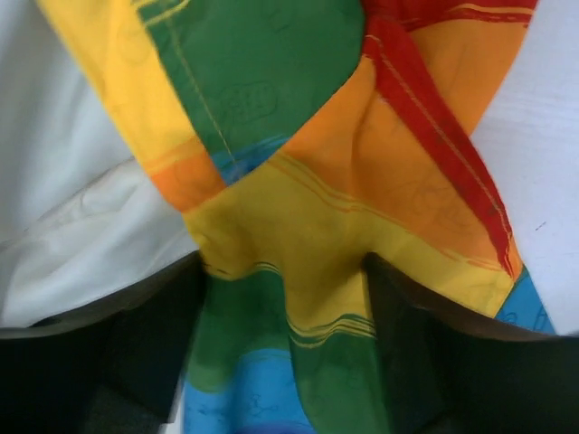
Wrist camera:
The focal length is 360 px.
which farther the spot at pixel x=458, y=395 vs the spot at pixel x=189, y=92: The spot at pixel x=189, y=92
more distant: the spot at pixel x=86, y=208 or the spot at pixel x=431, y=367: The spot at pixel x=86, y=208
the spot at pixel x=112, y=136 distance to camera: 15.3 cm
